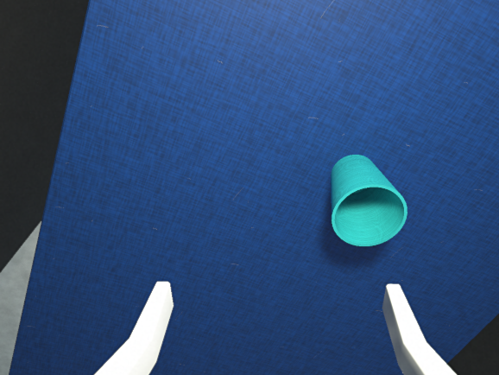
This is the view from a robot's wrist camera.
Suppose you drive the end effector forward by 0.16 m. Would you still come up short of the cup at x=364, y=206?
yes
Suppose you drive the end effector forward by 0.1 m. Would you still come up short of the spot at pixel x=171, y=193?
yes
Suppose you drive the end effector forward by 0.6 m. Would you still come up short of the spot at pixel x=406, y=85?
no
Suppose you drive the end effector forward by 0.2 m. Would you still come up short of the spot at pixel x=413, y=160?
yes
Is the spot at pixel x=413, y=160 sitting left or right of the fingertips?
right
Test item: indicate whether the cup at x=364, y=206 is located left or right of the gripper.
right
